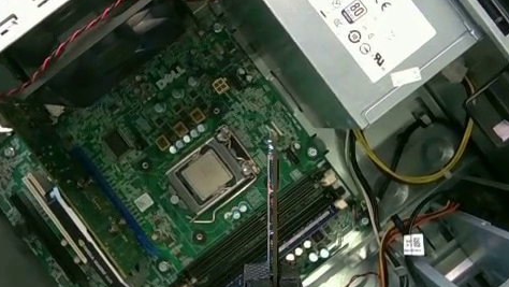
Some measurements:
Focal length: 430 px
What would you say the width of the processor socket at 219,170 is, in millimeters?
Around 66 mm across.
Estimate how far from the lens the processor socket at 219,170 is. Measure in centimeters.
About 35.3 cm.
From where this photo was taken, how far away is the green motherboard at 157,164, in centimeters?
The camera is 35.6 cm from the green motherboard at 157,164.
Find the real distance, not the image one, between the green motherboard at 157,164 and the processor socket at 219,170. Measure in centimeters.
Straight line: 5.3 cm.
